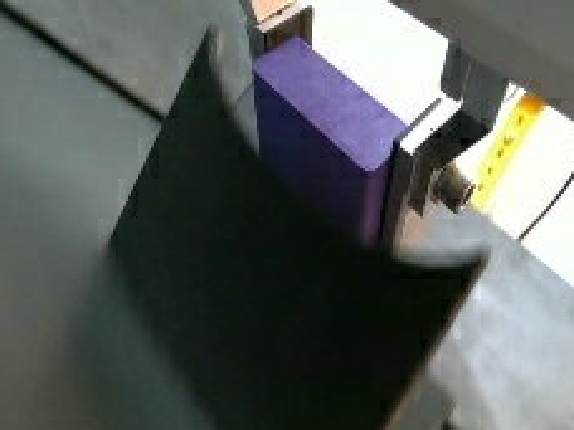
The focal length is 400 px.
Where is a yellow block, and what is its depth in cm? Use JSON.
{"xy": [524, 114], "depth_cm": 48.8}
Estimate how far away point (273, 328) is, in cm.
11.5
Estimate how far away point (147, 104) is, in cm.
40.8
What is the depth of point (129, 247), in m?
0.153
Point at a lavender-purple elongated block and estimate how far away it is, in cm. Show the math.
Location: (323, 134)
Edges: (255, 81), (384, 185)
Size in pixels = sqrt((384 - 255)^2 + (185 - 81)^2) = 166 px
True size ≈ 5.0 cm
Depth = focal length * true size / size in pixels = 400 * 5.0 / 166 = 12.0 cm
